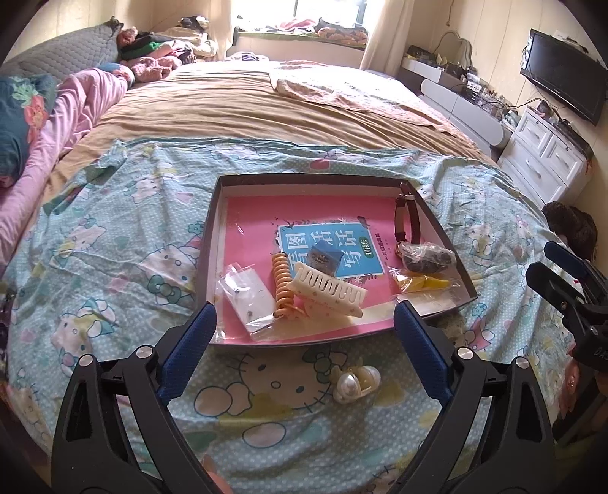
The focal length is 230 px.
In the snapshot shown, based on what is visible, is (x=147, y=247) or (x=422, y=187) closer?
(x=147, y=247)

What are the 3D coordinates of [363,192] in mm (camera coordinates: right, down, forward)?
(95, -79, 360)

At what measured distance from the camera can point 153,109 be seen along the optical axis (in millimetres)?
564

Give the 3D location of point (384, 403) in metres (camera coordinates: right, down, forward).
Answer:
(0.076, 0.152, 0.173)

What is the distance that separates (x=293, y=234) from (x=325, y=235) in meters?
0.04

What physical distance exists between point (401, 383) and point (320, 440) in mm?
97

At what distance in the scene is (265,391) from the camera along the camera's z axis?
17.1cm

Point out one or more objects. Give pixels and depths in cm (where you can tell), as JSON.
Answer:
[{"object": "wall TV", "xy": [562, 76]}, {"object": "bagged earring card", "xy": [247, 300], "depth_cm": 21.6}, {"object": "shallow dark box", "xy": [208, 243], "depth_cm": 23.6}, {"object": "orange spiral tie", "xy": [282, 279]}, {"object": "tan blanket", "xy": [265, 106], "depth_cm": 59.6}, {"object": "brown watch", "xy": [409, 216]}]

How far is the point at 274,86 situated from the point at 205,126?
1.381 ft

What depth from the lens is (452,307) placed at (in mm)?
208

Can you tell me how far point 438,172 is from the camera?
1.461 ft

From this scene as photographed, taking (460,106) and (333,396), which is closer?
(333,396)

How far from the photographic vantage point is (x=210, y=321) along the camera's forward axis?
0.10 metres

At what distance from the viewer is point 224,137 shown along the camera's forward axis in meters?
0.44

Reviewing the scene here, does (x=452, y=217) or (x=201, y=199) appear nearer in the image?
(x=201, y=199)

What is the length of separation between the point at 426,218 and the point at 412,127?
1.695ft

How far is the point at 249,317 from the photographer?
20.6 cm

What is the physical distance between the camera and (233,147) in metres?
0.42
